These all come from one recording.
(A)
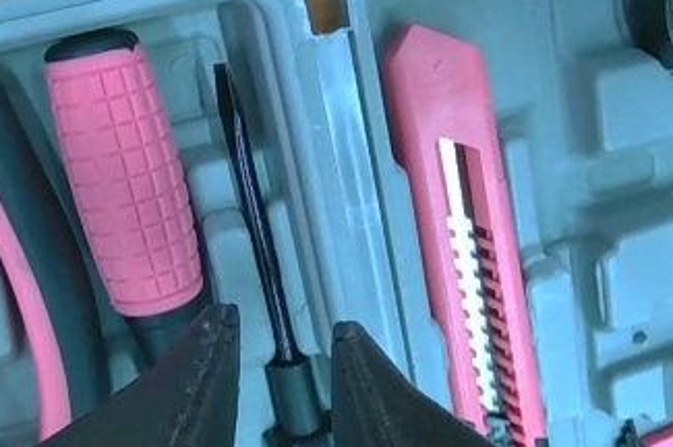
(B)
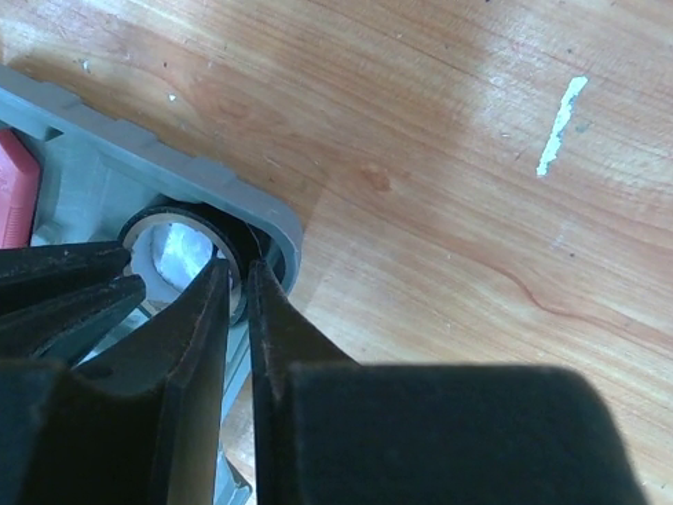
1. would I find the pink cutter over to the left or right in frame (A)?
right
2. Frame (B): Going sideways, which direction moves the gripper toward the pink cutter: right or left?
left
